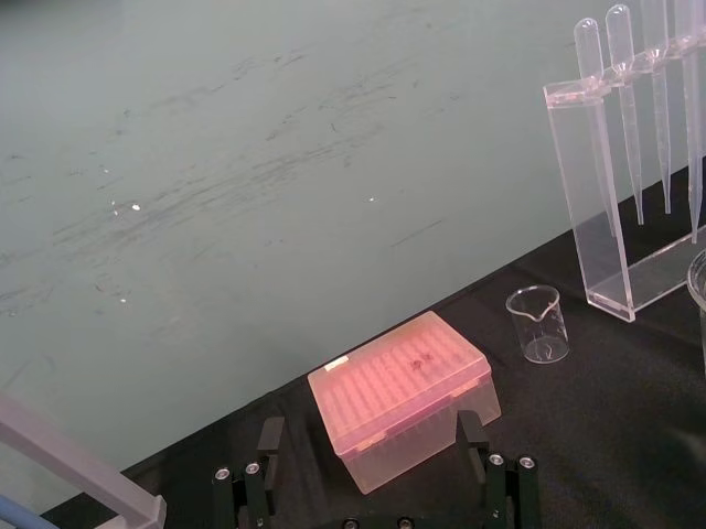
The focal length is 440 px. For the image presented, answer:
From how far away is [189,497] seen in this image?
1.254ft

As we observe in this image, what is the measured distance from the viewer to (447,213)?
0.71m

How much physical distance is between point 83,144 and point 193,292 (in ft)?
0.76

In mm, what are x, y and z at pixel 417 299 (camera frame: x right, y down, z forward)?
(102, 58, 740)

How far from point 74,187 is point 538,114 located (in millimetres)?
689

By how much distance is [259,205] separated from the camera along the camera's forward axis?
24.24 inches

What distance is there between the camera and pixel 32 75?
1.633 feet

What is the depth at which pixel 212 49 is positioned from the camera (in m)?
0.54

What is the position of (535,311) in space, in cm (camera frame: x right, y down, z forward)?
(13.0, 3.4, 31.7)

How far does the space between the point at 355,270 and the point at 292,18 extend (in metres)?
0.36

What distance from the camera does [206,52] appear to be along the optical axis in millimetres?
542

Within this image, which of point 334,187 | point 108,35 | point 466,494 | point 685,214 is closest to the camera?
point 466,494

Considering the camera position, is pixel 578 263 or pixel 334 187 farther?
pixel 334 187

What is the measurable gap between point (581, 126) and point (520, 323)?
0.15m

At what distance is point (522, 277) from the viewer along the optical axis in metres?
0.45

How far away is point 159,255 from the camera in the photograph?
1.948 feet

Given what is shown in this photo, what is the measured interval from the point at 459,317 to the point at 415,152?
1.046 feet

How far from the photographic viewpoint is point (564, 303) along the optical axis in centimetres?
37.9

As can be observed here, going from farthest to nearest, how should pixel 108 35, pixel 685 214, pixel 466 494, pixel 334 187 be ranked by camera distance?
pixel 334 187 → pixel 108 35 → pixel 685 214 → pixel 466 494

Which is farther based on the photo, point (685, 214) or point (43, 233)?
point (43, 233)

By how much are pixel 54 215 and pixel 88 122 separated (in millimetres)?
124

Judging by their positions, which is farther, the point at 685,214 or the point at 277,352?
the point at 277,352

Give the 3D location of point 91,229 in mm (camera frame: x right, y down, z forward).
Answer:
(-342, -45, 560)
